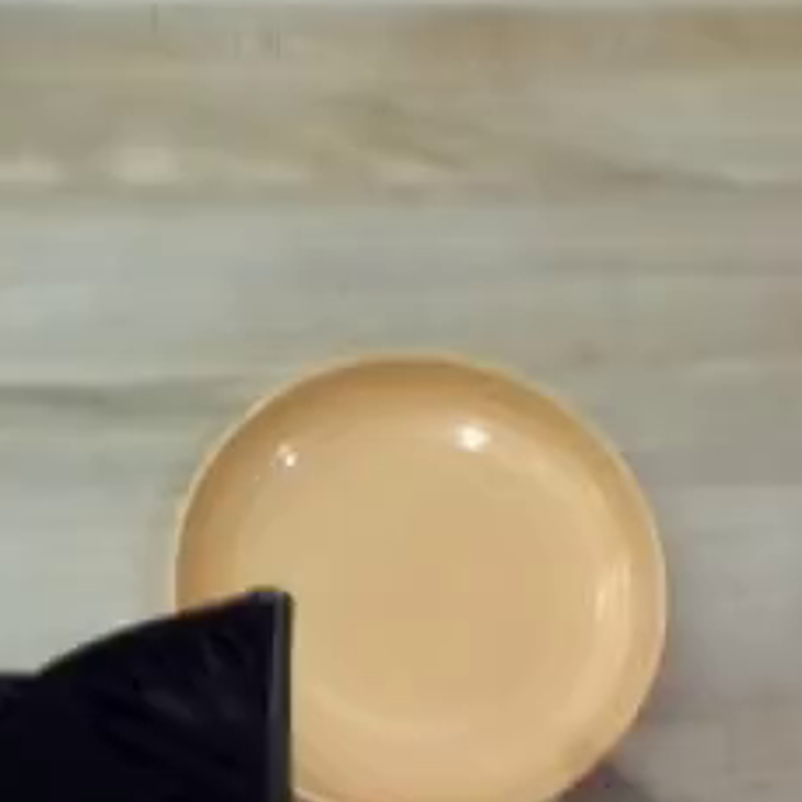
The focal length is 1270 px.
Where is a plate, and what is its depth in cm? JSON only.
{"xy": [415, 492], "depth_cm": 48.3}
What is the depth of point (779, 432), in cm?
49.9
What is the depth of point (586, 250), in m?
0.524
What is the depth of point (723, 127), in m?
0.545
